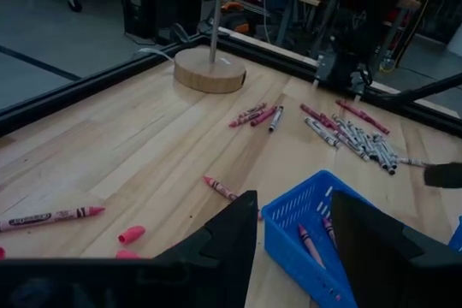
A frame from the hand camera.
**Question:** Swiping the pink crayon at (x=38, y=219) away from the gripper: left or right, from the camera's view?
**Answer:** left

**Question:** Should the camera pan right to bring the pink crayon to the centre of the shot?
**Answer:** no

